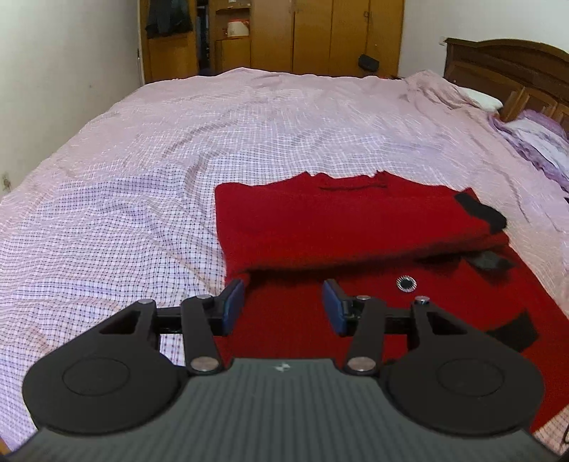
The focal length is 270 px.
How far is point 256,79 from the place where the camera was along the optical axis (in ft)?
3.787

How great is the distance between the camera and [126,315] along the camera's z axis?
0.269 ft

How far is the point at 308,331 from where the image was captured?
231 millimetres

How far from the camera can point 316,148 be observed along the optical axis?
54.3cm

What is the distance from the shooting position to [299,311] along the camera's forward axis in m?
0.248

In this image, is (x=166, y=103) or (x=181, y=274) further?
(x=166, y=103)

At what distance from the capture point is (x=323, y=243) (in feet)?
0.944

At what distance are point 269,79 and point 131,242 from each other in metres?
1.141

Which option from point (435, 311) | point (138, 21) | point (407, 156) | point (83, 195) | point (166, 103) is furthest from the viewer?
point (138, 21)

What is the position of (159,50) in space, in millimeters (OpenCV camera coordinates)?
(-1481, -2096, 2361)

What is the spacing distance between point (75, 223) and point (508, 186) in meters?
0.925

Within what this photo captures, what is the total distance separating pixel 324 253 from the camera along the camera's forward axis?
0.274 meters

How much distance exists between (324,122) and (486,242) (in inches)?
20.25

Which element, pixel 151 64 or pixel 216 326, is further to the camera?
pixel 151 64

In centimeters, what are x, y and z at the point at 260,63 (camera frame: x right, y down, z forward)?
(-24.6, -168.7, 233.5)

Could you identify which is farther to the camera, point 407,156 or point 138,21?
point 138,21

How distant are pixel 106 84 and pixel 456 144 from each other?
2.830m

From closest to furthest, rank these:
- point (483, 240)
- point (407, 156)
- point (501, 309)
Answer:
1. point (501, 309)
2. point (483, 240)
3. point (407, 156)

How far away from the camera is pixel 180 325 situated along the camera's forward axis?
3.65 inches

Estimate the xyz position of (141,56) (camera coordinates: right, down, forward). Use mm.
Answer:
(-1748, -2094, 2392)

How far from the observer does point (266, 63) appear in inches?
92.03

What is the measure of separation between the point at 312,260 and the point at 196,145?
41.8 cm

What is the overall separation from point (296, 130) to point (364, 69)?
2.403m
